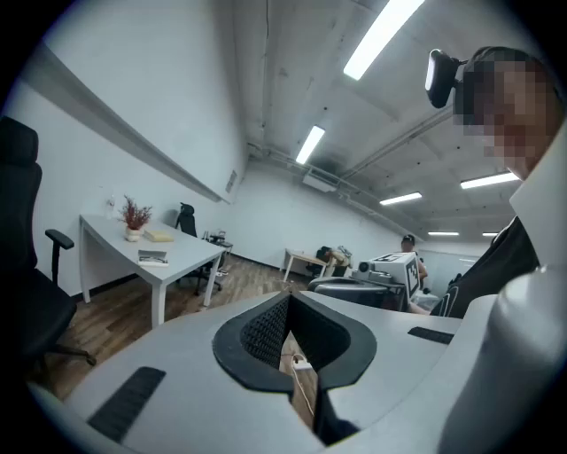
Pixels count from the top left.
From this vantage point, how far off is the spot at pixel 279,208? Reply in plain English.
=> It's 13.4ft away.
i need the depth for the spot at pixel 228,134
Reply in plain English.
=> 6.9ft, roughly.
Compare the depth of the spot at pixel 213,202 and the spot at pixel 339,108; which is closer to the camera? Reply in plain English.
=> the spot at pixel 339,108
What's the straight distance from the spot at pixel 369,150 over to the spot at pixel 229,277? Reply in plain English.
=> Roughly 13.5ft in a straight line.
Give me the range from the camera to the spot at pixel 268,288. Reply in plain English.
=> Around 8.4ft.
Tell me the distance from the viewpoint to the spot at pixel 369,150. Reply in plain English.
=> Its depth is about 8.4ft.
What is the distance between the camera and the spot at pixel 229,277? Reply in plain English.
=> I'd say 8.1ft.
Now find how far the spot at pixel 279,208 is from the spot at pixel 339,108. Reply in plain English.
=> 9.8ft or so.
